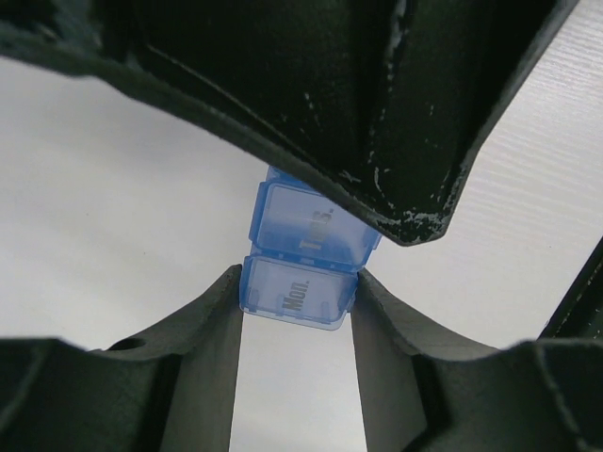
Prompt: What depth would a depth sensor at the camera report for the spot at pixel <210, 237>? Answer in cm.
Response: Approximately 32.9 cm.

Prompt: how far away is the spot at pixel <99, 84> from the camera in this shot
Answer in cm.
Response: Approximately 31.5 cm.

Prompt: The containers seen at <303, 247>: less than 7 cm from camera? (yes/no)
Response: No.

Prompt: camera to the spot at pixel <497, 175> distance pls
Answer in cm.
Response: Approximately 25.8 cm.

